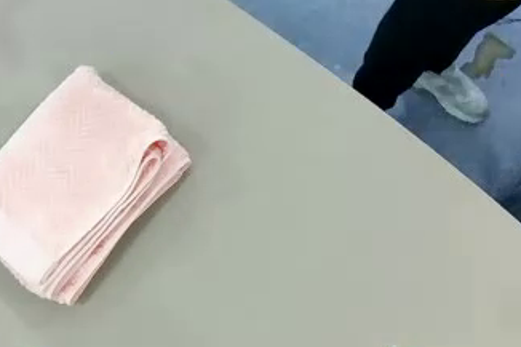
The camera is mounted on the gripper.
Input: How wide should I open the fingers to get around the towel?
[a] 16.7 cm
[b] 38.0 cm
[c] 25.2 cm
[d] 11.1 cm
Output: c
